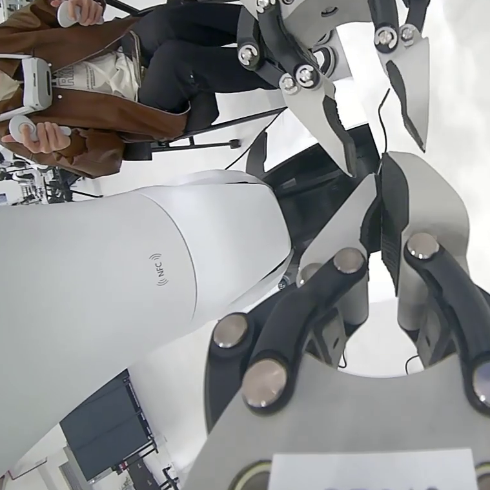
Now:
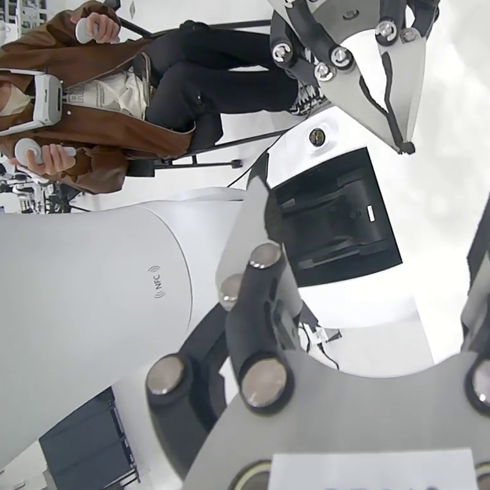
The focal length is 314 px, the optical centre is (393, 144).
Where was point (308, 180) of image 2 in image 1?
[309, 159]
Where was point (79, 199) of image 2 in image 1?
[80, 184]
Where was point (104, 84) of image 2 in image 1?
[93, 66]
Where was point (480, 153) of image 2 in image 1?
out of view
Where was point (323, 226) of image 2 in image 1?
[326, 205]
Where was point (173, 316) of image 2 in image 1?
[178, 302]
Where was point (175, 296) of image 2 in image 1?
[178, 281]
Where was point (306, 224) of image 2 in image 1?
[309, 204]
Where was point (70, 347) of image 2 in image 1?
[73, 339]
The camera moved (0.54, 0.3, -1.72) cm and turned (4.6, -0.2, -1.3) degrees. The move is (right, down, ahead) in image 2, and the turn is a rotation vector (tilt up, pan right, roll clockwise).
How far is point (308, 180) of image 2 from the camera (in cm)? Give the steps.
Match in image 1: (309, 159)
Lens distortion: small
Corrected for the turn = (309, 159) rotated by (-4.6, 0.2, 1.3) degrees = (309, 182)
Parallax in y = 182 - 180 = 2 px, too small to triangulate
Depth ≈ 71.9 cm
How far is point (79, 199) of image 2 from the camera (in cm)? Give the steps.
Match in image 1: (80, 184)
Lens distortion: too large to triangulate
Depth ≈ 230.6 cm
